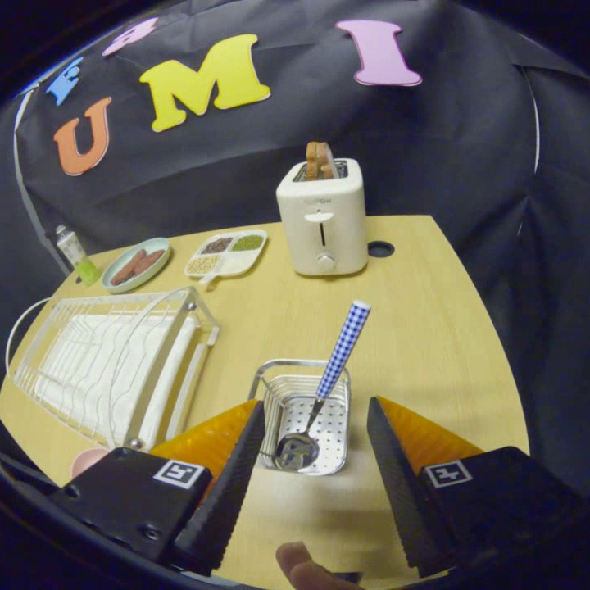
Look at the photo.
<question>Along the viewing direction, how far away is the white toaster, in mm? Just the number.</question>
<answer>313</answer>
<question>Check whether the white toaster measures more than 240mm from side to side. Answer yes or no.</question>
<answer>no</answer>
